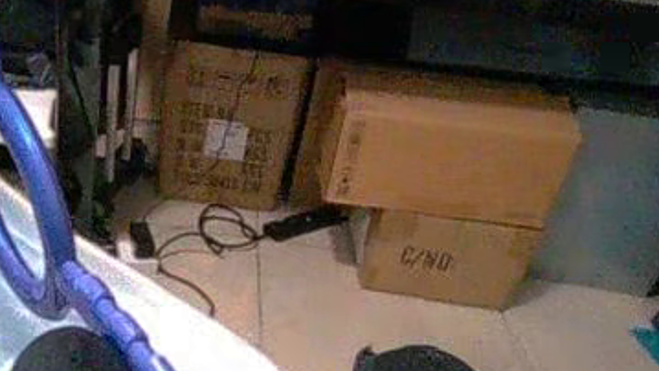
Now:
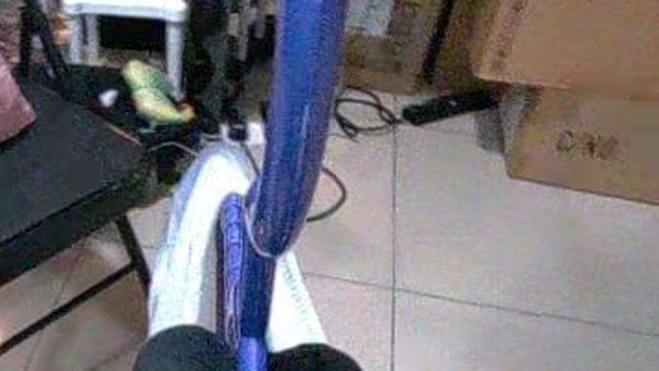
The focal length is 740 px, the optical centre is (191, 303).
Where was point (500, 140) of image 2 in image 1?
[352, 253]
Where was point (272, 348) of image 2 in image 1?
moved
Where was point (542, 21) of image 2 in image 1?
[377, 152]
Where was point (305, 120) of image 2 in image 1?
moved
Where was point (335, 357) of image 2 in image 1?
on the gripper
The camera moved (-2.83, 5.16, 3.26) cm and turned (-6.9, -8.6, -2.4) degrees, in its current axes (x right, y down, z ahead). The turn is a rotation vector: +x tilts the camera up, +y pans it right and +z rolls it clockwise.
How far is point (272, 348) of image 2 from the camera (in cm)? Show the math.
In image 1: it moved, so can't triangulate
Depth ≈ 8.9 cm
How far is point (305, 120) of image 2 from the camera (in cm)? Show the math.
In image 1: it moved, so can't triangulate
Depth ≈ 6.6 cm
